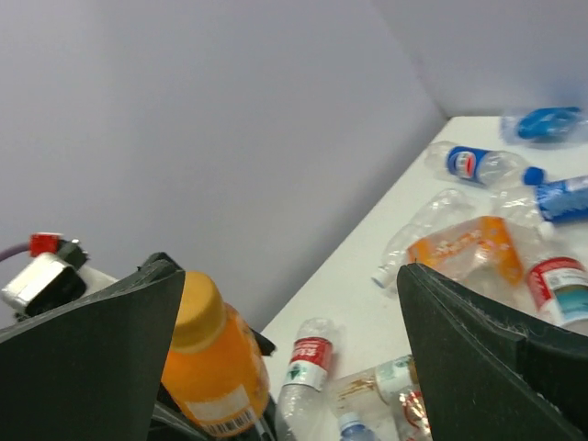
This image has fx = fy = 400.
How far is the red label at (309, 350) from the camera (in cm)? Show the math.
Physical size ~ 6.0 cm
Endpoints: (294, 347), (331, 355)
Size in pixels = sqrt((331 - 294)**2 + (355 - 347)**2) = 38 px
Distance from the camera = focal length * physical size / size in pixels = 400 * 6.0 / 38 = 63.2 cm
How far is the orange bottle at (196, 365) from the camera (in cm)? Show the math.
Physical size ~ 5.6 cm
Endpoints: (165, 388), (248, 329)
Size in pixels = sqrt((248 - 165)**2 + (388 - 329)**2) = 102 px
Distance from the camera = focal length * physical size / size in pixels = 400 * 5.6 / 102 = 22.0 cm
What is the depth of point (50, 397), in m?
0.071
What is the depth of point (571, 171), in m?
0.595
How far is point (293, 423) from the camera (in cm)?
59.0
